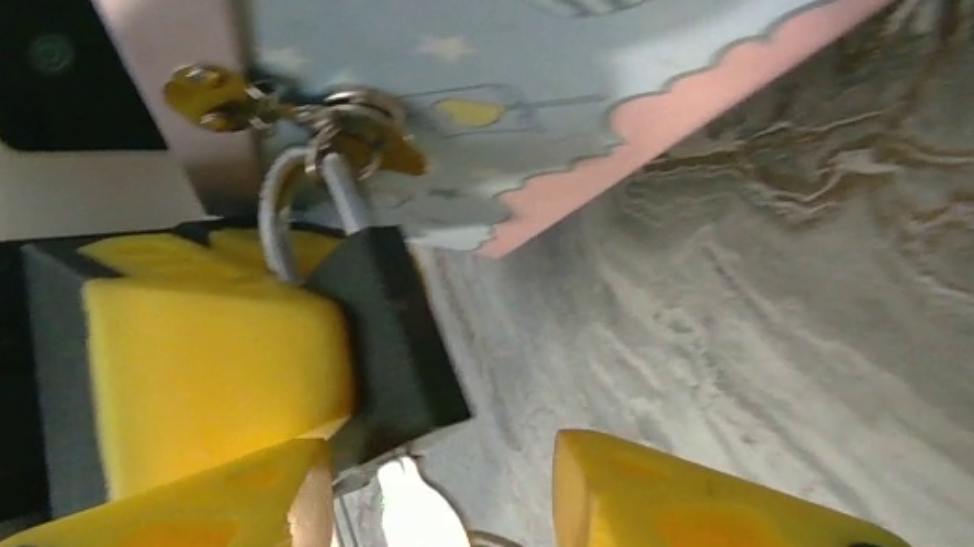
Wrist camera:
Left of the end effector or right of it, where's the thin shackle @ (284,211)?
Left
Project the fingertip-to-thin shackle @ (284,211) vector onto the approach axis: how long is it? (in cm)
3.8 cm
How far does the hand have to reach forward to get level with the brass clasp @ (209,94)? (in cm)
2.6 cm
